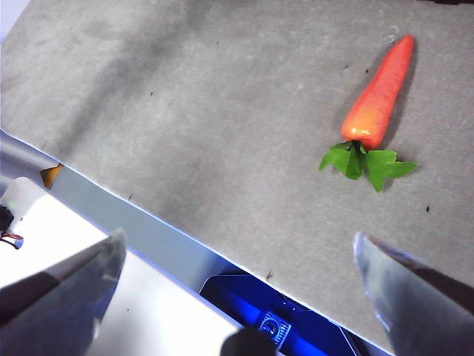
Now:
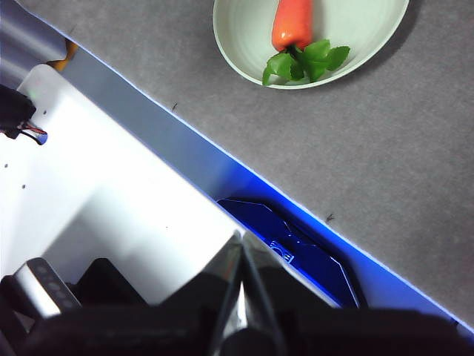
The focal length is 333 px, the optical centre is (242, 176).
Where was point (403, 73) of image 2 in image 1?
[309, 140]
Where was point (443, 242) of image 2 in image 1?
hidden
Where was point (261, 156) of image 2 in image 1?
[205, 228]
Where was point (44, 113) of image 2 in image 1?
[21, 219]
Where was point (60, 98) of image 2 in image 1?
[34, 204]
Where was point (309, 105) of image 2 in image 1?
[240, 178]
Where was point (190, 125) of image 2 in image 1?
[145, 210]
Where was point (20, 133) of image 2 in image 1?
[0, 240]
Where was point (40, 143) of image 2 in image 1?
[17, 247]
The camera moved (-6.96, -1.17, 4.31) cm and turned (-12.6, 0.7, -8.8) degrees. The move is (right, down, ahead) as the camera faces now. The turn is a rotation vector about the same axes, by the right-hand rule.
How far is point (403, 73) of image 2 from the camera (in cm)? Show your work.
In image 1: (309, 140)
Lens distortion: small
With the camera's turn undone = (309, 140) rotated by (12.6, -0.7, 8.8) degrees = (318, 74)
Shift in x = 318 - 403 = -85 px
Pixels from centre = 318 - 242 = 76 px
Depth = (focal length * move right - pixels from centre * move ahead) / shift = (333 * (-6.96) - 76 * 4.31) / (-85) = (-2317.68 - 327.56) / (-85) = -2645.24 / (-85) = 31.1 cm
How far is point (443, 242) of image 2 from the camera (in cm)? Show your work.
In image 1: hidden, so can't triangulate
Depth ~ 28.3 cm
